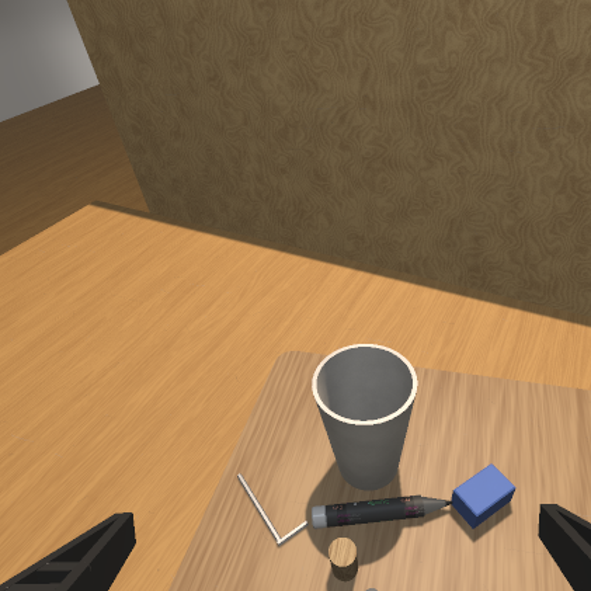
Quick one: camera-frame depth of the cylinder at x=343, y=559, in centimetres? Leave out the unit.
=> 28.6
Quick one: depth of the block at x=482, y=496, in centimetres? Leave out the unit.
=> 30.8
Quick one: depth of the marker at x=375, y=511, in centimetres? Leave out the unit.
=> 32.0
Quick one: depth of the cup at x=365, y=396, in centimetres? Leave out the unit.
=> 35.5
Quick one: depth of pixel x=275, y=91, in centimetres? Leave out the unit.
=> 63.4
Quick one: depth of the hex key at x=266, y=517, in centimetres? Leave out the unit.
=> 34.0
